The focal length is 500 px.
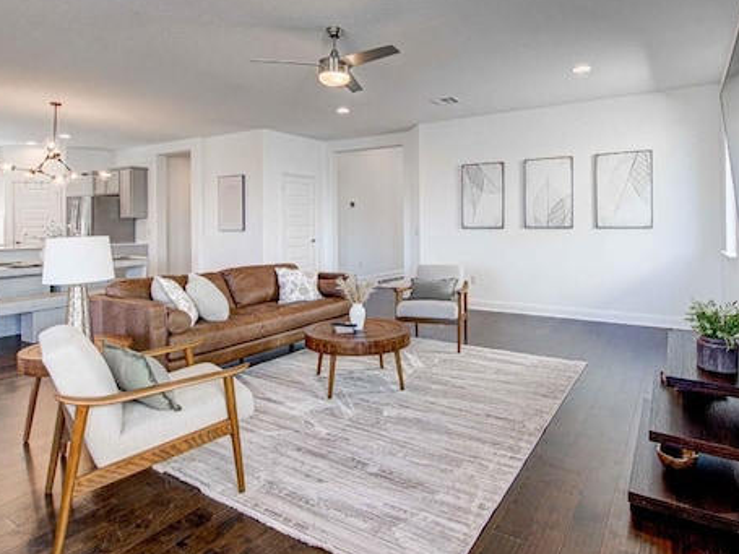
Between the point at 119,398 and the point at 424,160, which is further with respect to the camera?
the point at 424,160

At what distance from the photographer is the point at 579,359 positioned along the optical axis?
185 inches

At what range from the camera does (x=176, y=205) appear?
9.56m

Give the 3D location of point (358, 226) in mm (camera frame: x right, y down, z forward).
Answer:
(-275, -1090, 10760)

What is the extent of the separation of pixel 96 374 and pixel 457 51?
3.94 m

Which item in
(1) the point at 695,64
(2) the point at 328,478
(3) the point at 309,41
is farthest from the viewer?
(1) the point at 695,64

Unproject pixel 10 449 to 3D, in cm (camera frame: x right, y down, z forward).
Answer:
(-203, 98, 267)

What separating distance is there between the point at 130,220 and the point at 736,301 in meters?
9.31

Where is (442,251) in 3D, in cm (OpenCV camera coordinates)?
(108, -40, 768)

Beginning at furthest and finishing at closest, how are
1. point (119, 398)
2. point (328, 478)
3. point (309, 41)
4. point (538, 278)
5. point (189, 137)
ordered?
point (189, 137) > point (538, 278) > point (309, 41) > point (328, 478) > point (119, 398)

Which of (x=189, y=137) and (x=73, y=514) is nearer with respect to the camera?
(x=73, y=514)

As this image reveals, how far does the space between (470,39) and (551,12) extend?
0.68 m

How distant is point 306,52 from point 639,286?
4.83m

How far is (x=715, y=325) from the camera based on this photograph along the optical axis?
2.62 m

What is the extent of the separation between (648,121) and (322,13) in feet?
14.7

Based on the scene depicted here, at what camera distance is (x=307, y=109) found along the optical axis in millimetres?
6506

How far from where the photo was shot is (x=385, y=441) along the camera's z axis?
288 centimetres

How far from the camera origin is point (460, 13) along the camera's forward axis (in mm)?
3657

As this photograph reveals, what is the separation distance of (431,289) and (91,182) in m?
7.49

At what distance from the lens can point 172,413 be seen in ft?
7.02

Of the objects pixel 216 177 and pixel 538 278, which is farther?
pixel 216 177

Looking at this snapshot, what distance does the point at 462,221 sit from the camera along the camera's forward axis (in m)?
7.47

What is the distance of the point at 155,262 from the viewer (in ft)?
30.4
